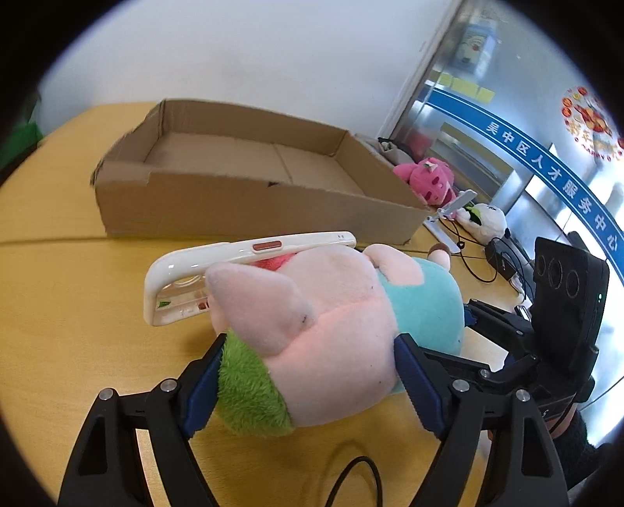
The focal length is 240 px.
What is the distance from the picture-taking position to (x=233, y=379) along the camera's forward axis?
3.49 inches

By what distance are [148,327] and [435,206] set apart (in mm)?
738

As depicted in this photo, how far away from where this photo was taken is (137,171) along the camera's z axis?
5.87 inches

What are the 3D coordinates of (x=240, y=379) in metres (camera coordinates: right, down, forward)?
(-0.030, 0.045, 0.089)

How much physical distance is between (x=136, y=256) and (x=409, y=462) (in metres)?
0.32

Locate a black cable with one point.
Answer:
(360, 459)

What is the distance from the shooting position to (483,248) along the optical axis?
2.056 ft

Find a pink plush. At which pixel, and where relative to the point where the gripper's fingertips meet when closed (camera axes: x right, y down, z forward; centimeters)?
[429,179], offset (32.9, -29.0, 46.1)

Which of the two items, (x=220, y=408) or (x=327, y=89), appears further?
(x=327, y=89)

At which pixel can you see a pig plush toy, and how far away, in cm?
(335, 324), 10.0 cm

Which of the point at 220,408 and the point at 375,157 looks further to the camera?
the point at 375,157

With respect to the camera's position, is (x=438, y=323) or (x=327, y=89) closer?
(x=438, y=323)

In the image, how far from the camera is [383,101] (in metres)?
0.87

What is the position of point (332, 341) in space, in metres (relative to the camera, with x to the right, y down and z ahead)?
(0.008, 0.030, 0.096)

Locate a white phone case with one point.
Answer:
[203, 265]

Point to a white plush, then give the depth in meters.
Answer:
(484, 222), 0.599 meters

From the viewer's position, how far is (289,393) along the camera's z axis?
0.09m

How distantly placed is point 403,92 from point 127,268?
121.8cm

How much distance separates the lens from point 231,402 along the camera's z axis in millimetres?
87

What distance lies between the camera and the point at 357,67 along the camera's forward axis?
704 millimetres

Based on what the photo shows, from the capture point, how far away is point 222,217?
0.694 ft

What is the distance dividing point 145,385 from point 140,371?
0.038 ft
